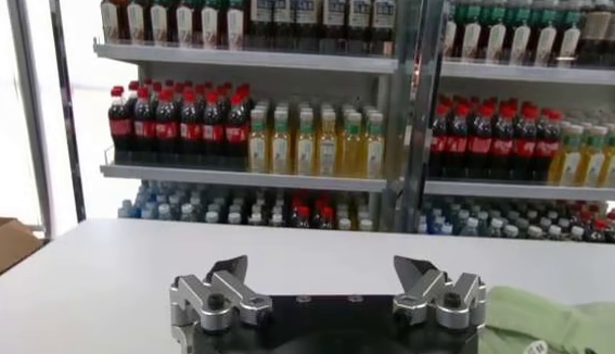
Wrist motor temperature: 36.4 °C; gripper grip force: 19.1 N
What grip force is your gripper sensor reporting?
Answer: My gripper sensor is reporting a grip force of 19.1 N.
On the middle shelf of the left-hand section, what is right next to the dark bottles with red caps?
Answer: Bottles of yellow liquid
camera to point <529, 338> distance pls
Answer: approximately 37 centimetres
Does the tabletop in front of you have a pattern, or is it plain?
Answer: The tabletop is plain white with no visible pattern.
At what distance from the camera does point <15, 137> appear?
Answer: approximately 176 centimetres
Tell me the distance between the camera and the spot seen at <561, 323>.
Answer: approximately 38 centimetres
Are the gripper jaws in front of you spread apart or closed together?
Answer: The gripper jaws are spread wide apart.
